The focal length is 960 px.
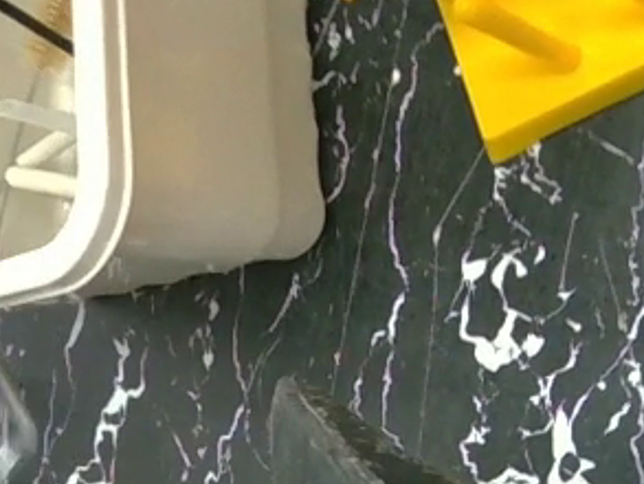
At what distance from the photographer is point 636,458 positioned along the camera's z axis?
32.0 cm

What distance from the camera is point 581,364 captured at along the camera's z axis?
0.33 m

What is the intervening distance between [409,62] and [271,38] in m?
0.05

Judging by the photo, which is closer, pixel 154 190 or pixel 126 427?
pixel 154 190

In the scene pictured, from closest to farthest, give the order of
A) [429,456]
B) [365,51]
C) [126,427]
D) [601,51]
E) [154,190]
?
[154,190], [601,51], [429,456], [365,51], [126,427]

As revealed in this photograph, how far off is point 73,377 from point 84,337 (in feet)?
0.07

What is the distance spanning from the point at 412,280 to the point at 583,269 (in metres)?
0.06

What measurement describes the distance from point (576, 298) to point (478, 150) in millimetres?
64

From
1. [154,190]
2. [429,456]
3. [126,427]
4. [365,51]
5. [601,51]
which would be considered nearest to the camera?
[154,190]

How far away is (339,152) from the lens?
0.40 metres

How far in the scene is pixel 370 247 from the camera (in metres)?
0.38

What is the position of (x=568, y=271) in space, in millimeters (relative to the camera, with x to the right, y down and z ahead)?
(79, 10, 338)

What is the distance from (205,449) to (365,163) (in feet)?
0.47

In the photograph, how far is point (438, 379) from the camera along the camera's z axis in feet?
1.18

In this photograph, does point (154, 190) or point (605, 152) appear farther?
point (605, 152)

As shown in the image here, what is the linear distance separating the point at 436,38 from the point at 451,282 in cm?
9.2

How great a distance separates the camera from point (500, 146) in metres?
0.35

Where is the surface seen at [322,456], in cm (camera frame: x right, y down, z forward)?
(0.0, 2.5, 11.4)

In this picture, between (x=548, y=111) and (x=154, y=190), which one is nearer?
(x=154, y=190)

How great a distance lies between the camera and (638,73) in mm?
322

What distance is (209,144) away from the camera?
1.043ft

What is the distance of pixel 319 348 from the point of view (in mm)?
393

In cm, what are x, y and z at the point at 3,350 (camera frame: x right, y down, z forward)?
(-18.0, 6.2, 51.7)
